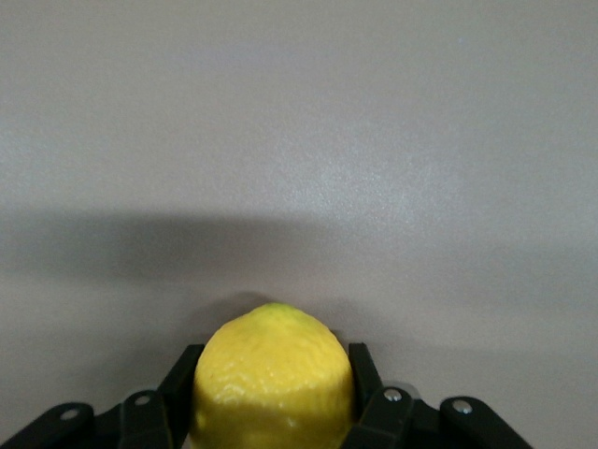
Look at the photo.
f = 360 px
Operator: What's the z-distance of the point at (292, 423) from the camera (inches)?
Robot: ~4.4 in.
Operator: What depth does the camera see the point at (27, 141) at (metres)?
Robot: ~0.158 m.
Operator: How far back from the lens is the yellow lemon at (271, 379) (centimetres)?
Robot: ~11.5 cm.
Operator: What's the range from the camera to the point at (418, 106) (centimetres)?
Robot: ~16.9 cm.
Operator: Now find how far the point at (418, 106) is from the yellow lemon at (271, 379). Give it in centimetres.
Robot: ~13.4 cm.
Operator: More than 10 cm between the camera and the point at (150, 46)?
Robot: Yep.
